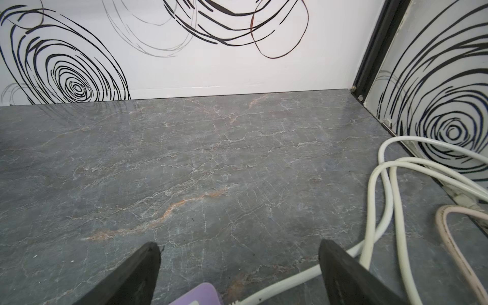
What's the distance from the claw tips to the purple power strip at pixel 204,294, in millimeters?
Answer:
approx 97 millimeters
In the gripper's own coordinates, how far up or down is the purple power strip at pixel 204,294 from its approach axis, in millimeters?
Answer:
90 millimeters down
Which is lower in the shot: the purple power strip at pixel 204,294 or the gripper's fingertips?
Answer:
the purple power strip at pixel 204,294
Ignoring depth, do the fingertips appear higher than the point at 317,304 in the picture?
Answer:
yes
